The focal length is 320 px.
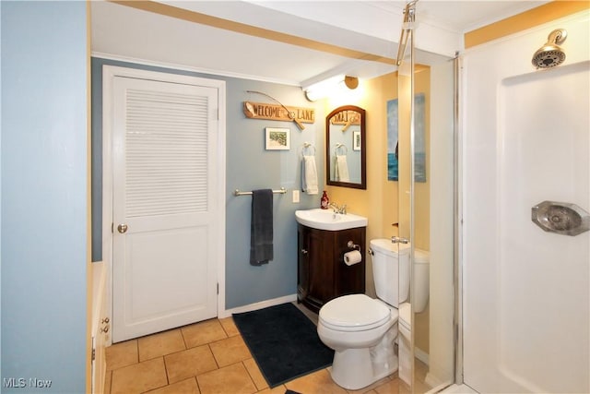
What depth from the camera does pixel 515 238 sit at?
170cm

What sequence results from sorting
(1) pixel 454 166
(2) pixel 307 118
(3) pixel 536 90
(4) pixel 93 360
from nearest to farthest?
(4) pixel 93 360 < (3) pixel 536 90 < (1) pixel 454 166 < (2) pixel 307 118

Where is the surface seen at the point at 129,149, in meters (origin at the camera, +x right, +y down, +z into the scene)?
(-1.29, -0.37, 2.46)

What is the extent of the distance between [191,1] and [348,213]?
2.21 metres

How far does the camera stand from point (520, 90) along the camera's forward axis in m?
1.62

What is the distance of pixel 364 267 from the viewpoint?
2.84m

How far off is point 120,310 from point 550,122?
3073 mm

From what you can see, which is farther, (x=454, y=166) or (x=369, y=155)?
(x=369, y=155)

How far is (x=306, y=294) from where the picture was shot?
2992 mm

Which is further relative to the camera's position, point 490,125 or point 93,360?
point 490,125

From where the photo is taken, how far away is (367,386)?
2027 millimetres

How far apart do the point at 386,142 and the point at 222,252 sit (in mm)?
1730

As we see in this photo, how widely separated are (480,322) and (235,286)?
6.54ft

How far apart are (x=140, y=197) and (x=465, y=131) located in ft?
7.79

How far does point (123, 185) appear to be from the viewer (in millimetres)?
2455

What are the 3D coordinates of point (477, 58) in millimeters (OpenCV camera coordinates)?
(1030, -778, 1774)

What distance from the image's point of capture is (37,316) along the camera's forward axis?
87 cm

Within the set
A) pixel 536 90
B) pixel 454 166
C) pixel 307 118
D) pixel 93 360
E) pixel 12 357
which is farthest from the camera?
pixel 307 118

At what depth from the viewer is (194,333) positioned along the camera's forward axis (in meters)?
2.66

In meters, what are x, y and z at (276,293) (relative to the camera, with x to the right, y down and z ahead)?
(-0.19, 0.97, 3.17)

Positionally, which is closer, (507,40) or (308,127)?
(507,40)

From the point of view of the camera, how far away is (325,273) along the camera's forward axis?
2725 millimetres

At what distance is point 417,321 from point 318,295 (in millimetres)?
1108
